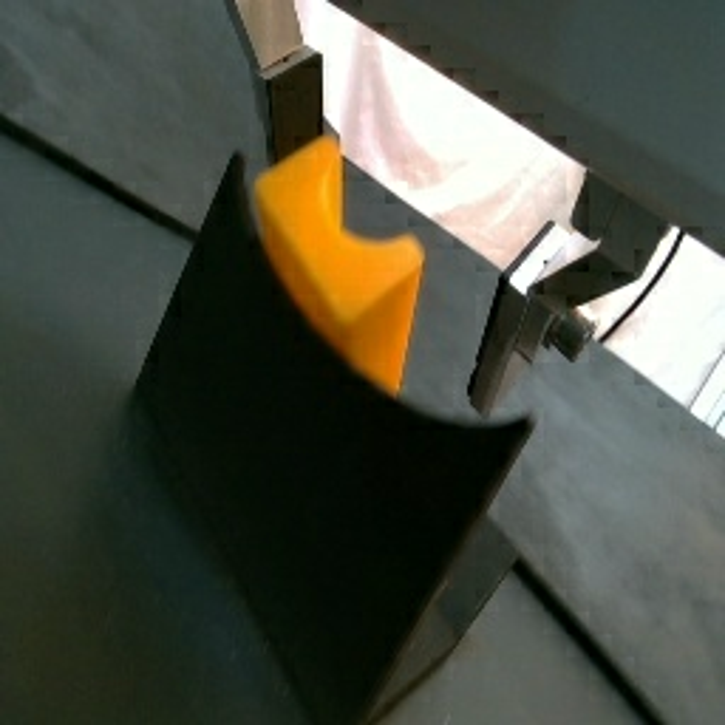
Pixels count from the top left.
Question: how far away is point (664, 278) from the camera in this shot
Answer: Around 47.7 cm.

Question: how far away is point (556, 378) from the camera in this shot
Answer: Around 38.4 cm.

Question: how far away is point (511, 205) from the camera in this shot
Answer: Around 58.4 cm.

Question: how far away is point (344, 222) from the camera in this shot
Answer: Around 50.8 cm.

Question: how far away is point (199, 24) from the camera in this shot
Answer: Around 41.3 cm.

Question: how far away is point (66, 154) from the camera in this shot
Answer: Around 30.0 cm.

Question: Is point (689, 681) out past 20 cm from the camera? Reply YES or NO.
Answer: YES.

